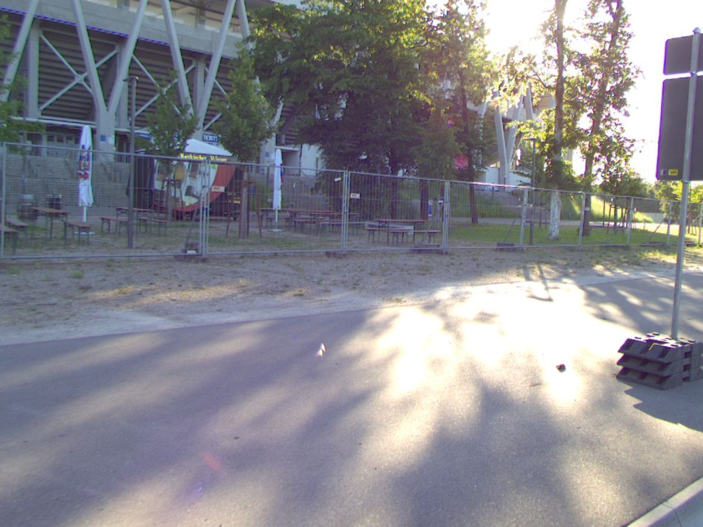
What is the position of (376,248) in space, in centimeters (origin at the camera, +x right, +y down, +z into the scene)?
(72, -42, 1691)

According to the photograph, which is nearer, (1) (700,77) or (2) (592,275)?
(1) (700,77)

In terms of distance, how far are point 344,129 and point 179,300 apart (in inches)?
895

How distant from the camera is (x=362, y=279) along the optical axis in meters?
10.5

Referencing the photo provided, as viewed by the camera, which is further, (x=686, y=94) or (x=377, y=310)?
(x=377, y=310)

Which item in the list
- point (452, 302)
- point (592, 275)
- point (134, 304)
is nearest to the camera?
point (134, 304)

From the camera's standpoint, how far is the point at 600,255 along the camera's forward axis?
17.5m

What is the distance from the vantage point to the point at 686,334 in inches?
292

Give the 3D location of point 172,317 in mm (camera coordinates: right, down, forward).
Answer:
(-2023, 585, 6990)

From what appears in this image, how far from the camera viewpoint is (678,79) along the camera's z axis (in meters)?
5.31

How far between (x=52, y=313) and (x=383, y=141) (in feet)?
78.2

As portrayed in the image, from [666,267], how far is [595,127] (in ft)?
40.8

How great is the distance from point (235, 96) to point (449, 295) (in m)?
11.2

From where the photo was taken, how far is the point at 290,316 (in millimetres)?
7255

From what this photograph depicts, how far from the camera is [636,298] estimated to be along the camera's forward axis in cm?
1008

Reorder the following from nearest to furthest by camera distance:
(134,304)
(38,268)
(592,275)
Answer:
(134,304), (38,268), (592,275)

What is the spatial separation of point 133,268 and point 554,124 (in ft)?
70.2

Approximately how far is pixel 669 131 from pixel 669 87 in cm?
40

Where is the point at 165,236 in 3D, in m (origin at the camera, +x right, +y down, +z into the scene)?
(-5.44, -0.78, 17.97)

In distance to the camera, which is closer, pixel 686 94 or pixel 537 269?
pixel 686 94

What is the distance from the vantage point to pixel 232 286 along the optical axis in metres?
9.25

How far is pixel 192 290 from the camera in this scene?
8.70 metres

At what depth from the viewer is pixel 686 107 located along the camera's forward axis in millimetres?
5265
